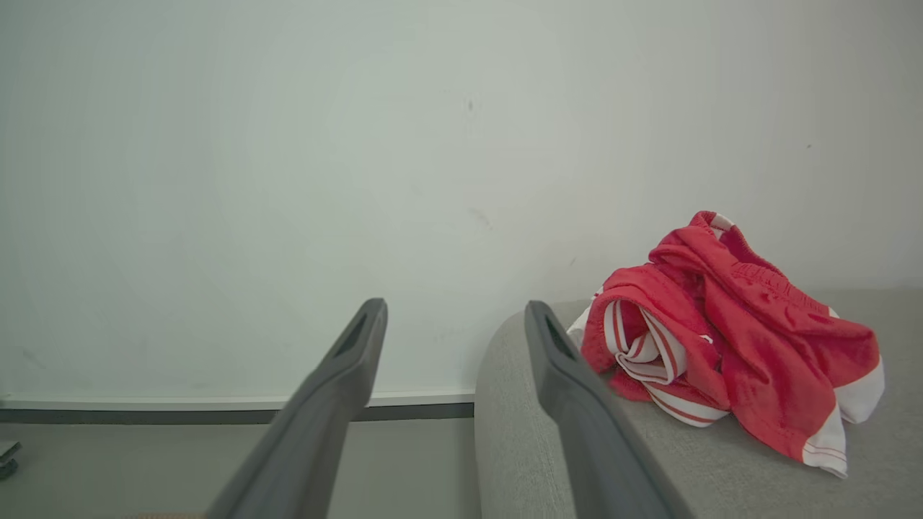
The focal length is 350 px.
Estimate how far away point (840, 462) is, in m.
0.221
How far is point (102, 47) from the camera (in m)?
0.450
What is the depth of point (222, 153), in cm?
51.7
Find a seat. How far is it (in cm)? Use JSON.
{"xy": [720, 476], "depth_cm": 23.6}
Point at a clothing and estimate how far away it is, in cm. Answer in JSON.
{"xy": [720, 347], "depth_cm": 26.0}
